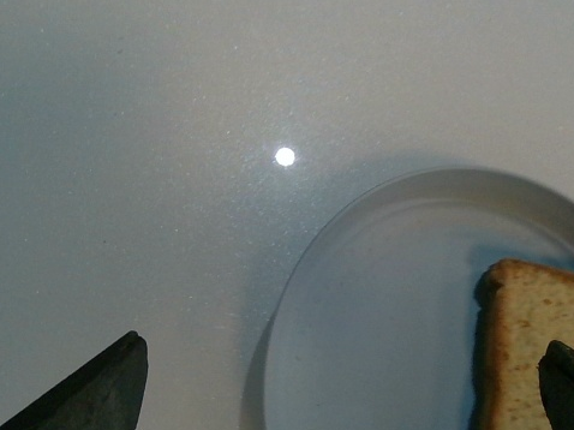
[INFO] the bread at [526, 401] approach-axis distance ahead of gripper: 6.1 centimetres
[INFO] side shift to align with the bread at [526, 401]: right: 8.5 centimetres
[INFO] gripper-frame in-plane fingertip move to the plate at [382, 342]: right: 2.9 centimetres, down: 7.3 centimetres
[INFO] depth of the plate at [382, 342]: 21.3 centimetres
